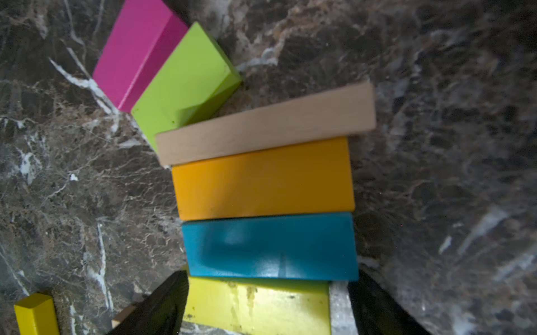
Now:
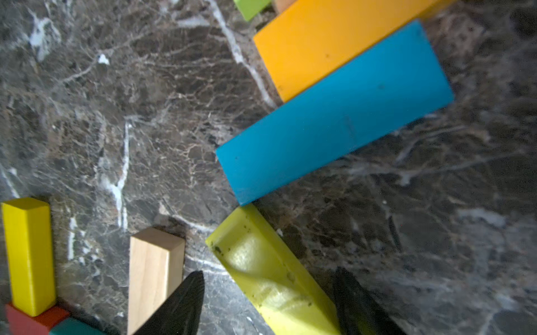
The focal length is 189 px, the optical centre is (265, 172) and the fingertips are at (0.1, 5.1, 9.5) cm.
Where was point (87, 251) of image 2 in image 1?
[87, 332]
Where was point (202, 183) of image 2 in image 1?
[161, 263]
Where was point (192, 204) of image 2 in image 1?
[156, 281]
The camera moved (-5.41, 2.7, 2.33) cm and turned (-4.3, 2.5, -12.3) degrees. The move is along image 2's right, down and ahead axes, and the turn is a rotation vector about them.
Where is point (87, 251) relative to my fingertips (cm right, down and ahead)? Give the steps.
Same point in image 1: (87, 332)
Lens distortion: small
With the camera's turn undone = (87, 332) rotated by (4.3, -2.5, 12.3) degrees = (52, 275)
Shift in x = 52 - 87 = -35 px
Pixels from centre = 52 - 265 = -213 px
Depth = (focal length · move right - pixels from centre · move ahead) / shift = (189 · (-5.41) - (-213) · 2.33) / (-35) = (-1022.49 - (-496.29)) / (-35) = -526.2 / (-35) = 15.0 cm
Right of the camera ≈ -14.2 cm
Down from the camera ≈ 5.9 cm
From the fingertips = (right, down, depth) - fingertips = (-14.2, 5.9, 15.0) - (0.1, 5.1, 9.5) = (-14.3, 0.8, 5.5) cm
Between the fingers? no
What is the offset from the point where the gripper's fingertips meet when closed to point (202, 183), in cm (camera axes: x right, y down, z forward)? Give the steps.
Same point in image 1: (161, 263)
Lens distortion: small
With the camera's turn undone = (161, 263) rotated by (4.3, -2.5, 12.3) degrees = (138, 224)
Shift in x = 138 - 202 = -64 px
Pixels from centre = 138 - 265 = -127 px
Depth = (focal length · move right - pixels from centre · move ahead) / shift = (189 · (-5.41) - (-127) · 2.33) / (-64) = (-1022.49 - (-295.91)) / (-64) = -726.58 / (-64) = 11.4 cm
Right of the camera = (x - centre x) · depth / focal length = (202 - 265) · 11.4 / 189 = -3.8 cm
Down from the camera = (y - centre y) · depth / focal length = (183 - 172) · 11.4 / 189 = 0.7 cm
From the fingertips = (right, down, depth) - fingertips = (-3.8, 0.7, 11.4) - (0.1, 5.1, 9.5) = (-3.9, -4.4, 1.9) cm
Between the fingers? no
